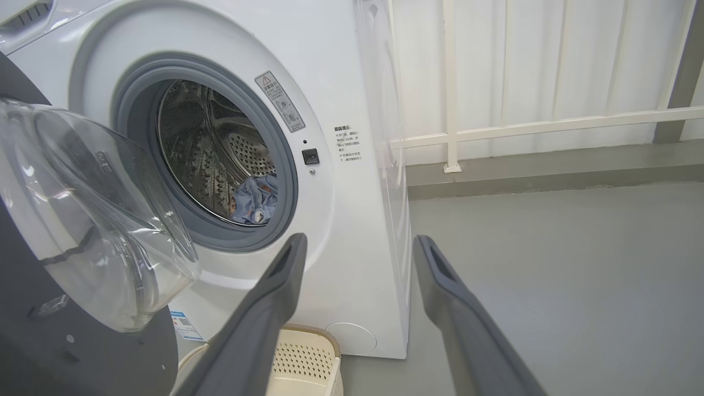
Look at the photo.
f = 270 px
is pixel x=474, y=146 behind the white railing @ x=451, y=87 depth-wise
Format: JSON
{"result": true}
is pixel x=318, y=365 behind pixel x=544, y=82 depth-wise
Format: JSON
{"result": false}
is pixel x=86, y=15 behind pixel x=609, y=251 depth-wise
Format: JSON
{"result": false}
is pixel x=279, y=132 behind pixel x=517, y=201 depth-wise
Format: JSON
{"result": false}
